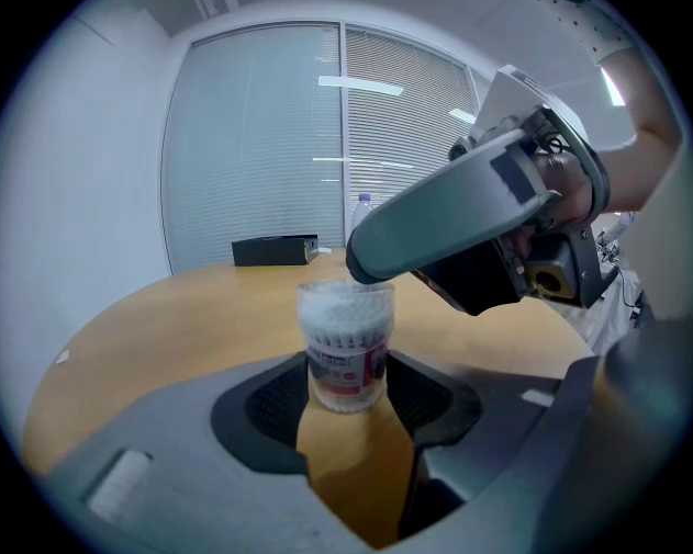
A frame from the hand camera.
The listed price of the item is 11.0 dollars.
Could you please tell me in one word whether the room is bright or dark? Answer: Bright.
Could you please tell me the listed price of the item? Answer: The listed price of the item is 11.0 dollars.
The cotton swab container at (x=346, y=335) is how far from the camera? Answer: about 7.8cm
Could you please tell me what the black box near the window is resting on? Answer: The black box is resting on the wooden table.
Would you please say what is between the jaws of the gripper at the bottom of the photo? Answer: A clear plastic container with a printed label is between the gripper's jaws.
